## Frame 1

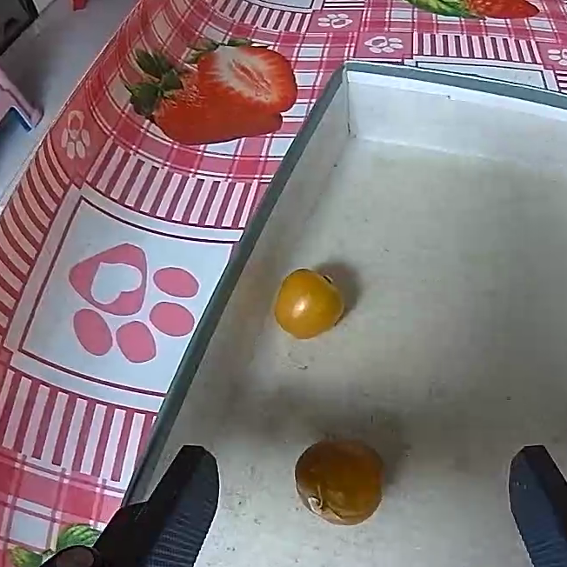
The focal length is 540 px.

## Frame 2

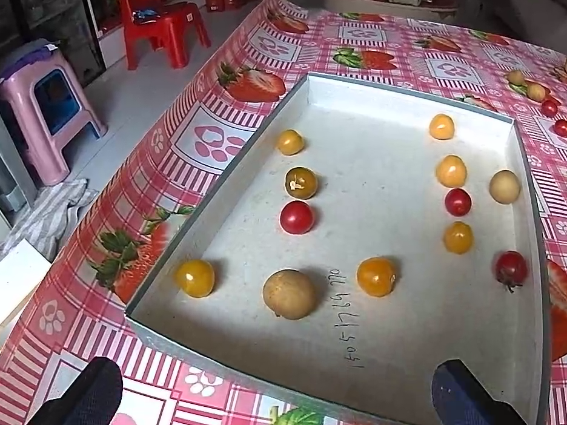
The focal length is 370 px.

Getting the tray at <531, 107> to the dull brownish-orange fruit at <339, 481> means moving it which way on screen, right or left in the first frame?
Left.
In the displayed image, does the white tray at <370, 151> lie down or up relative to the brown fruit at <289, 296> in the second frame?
Up.
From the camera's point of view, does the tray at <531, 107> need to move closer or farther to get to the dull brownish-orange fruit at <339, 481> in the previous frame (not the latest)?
Closer.
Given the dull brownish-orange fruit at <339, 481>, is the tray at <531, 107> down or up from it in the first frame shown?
Up.
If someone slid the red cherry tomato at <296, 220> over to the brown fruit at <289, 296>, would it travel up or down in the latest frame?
Down.
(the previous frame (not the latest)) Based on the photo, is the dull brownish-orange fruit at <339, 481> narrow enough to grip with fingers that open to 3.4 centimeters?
Yes.
